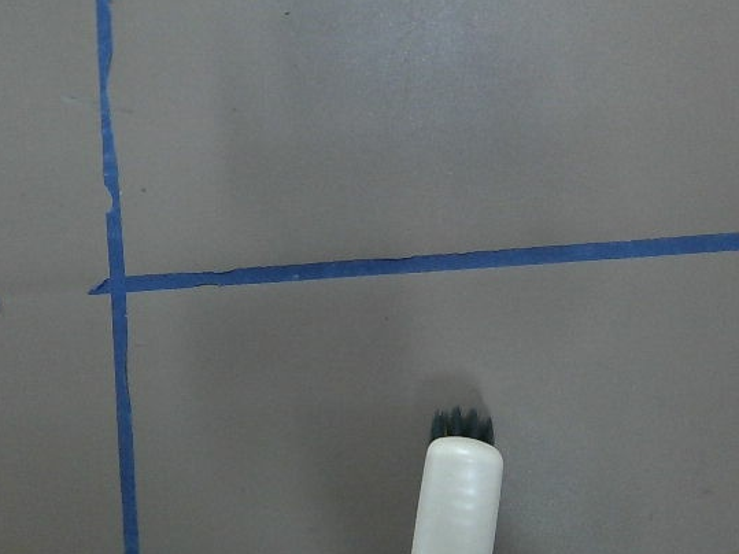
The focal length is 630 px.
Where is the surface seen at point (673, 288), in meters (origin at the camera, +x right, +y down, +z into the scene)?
(0.172, 0.007, 0.358)

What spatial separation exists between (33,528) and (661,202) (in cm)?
42.9

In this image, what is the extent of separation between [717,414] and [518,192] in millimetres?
167

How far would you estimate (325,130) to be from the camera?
38.0cm

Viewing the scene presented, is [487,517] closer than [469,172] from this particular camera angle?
Yes

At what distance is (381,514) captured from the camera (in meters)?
0.375

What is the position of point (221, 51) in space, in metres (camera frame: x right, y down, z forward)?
(-0.090, -0.138, 0.387)

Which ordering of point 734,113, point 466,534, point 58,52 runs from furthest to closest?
point 58,52, point 734,113, point 466,534

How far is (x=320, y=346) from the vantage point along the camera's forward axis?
380 millimetres

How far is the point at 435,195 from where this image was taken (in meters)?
0.373

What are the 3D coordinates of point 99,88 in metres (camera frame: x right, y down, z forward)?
(-0.168, -0.117, 0.395)

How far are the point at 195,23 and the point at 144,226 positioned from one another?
128mm

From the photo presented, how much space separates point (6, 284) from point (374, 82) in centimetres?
26.3

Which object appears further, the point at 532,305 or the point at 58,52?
the point at 58,52

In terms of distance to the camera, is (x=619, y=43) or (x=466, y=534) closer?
(x=466, y=534)

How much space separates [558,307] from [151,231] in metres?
0.249

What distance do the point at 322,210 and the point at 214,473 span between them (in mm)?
173

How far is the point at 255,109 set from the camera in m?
0.385

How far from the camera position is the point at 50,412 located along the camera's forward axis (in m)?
0.397

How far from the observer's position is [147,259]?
1.284 ft

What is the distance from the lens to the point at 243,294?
0.385 metres

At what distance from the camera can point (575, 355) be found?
14.33 inches

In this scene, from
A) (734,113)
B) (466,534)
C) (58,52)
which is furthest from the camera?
(58,52)
